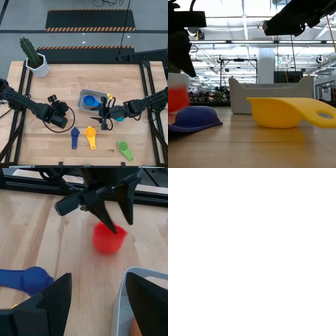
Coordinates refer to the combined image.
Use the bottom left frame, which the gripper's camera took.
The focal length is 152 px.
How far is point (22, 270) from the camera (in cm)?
29.1
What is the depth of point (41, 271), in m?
0.276
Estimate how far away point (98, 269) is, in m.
0.319
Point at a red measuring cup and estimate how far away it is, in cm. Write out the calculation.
Location: (109, 238)
Edges: (93, 236), (123, 242)
Apparent size = √((123 - 93)² + (242 - 236)²) = 31 px
Real size ≈ 6.9 cm
Distance = focal length × real size / apparent size = 152 × 6.9 / 31 = 33.8 cm
